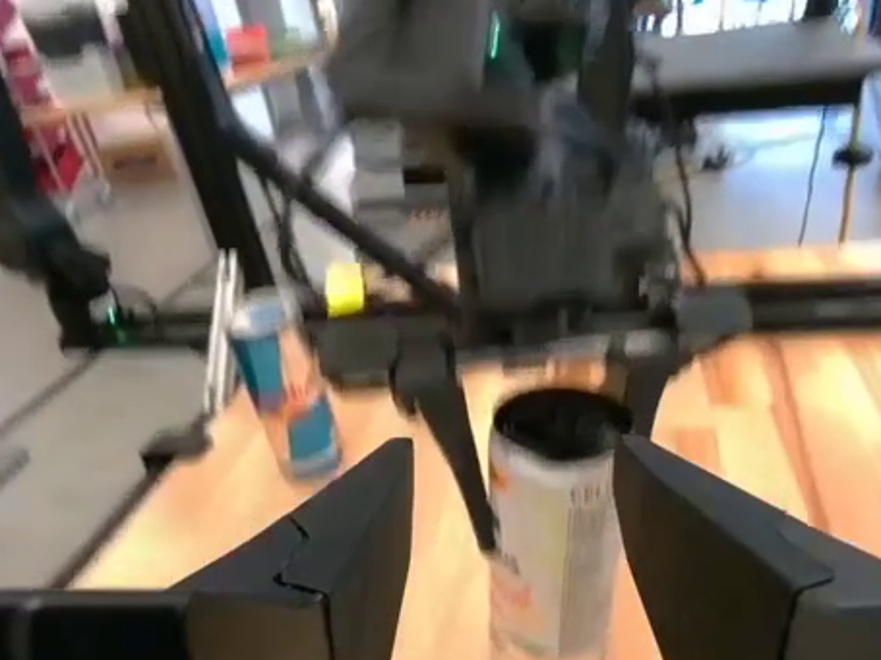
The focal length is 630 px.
**Compute the left/right, up/down and forward/back components of the move to the can at pixel (554, 523), in the hand frame. A rough figure will do.**
Right 0.02 m, down 0.08 m and forward 0.10 m

